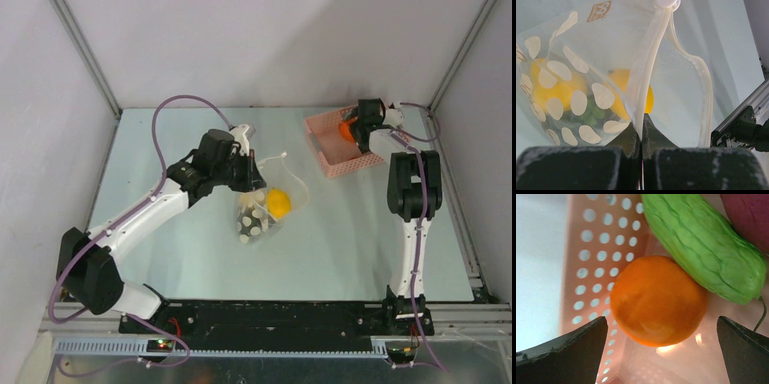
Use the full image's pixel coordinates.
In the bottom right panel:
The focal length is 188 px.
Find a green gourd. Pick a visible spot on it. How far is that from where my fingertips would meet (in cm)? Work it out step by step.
Where the fingertips would meet: at (662, 321), depth: about 14.9 cm
Green gourd: at (705, 244), depth: about 11.2 cm
Ahead = object depth - fingertip depth = 11.2 - 14.9 = -3.7 cm
Right of the fingertips: about 2.6 cm
Down from the fingertips: about -5.0 cm
Total distance = sqrt(ahead^2 + right^2 + down^2) = sqrt((-3.7)^2 + 2.6^2 + (-5.0)^2) = 6.7 cm
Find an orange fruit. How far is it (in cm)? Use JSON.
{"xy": [659, 301], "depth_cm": 13.0}
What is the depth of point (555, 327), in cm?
35.7
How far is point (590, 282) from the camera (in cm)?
16.0
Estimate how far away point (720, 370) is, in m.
0.166
